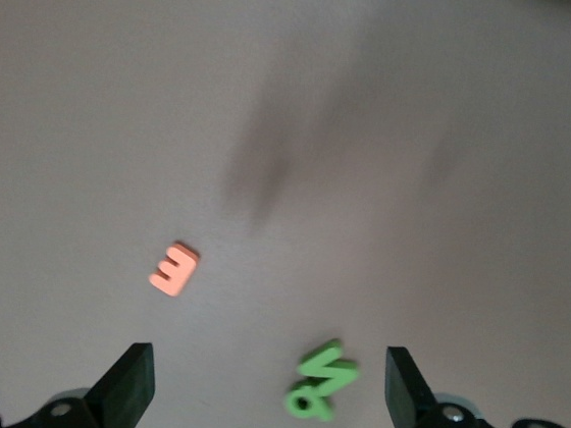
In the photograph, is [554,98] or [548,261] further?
[548,261]

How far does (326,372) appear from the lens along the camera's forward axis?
268mm

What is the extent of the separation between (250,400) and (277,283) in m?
0.095

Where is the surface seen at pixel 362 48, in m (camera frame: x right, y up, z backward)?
(0.044, 0.095, -0.225)

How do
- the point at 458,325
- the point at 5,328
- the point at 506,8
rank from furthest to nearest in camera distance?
the point at 5,328 > the point at 458,325 > the point at 506,8

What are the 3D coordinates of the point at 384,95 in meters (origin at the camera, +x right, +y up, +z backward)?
(0.058, 0.070, -0.230)

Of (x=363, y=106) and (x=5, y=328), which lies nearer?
(x=363, y=106)

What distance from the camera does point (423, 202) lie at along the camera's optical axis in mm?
243

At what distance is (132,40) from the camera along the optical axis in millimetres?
233

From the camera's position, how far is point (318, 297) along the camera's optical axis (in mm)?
263

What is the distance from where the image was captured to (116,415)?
121mm

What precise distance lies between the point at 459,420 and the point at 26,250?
28.0cm

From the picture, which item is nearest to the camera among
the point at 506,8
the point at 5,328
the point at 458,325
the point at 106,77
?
the point at 506,8

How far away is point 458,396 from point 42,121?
0.332 m

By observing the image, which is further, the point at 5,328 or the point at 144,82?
the point at 5,328

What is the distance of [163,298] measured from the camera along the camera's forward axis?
27.2 centimetres

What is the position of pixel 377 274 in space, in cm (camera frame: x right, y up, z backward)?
(6.0, -4.0, -25.7)

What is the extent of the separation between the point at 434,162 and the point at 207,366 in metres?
0.208

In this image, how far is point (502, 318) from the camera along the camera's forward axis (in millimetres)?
258

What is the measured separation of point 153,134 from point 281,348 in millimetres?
166

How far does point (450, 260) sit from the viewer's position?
0.823 feet

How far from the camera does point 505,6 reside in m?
0.215

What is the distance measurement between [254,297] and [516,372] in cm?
18.8
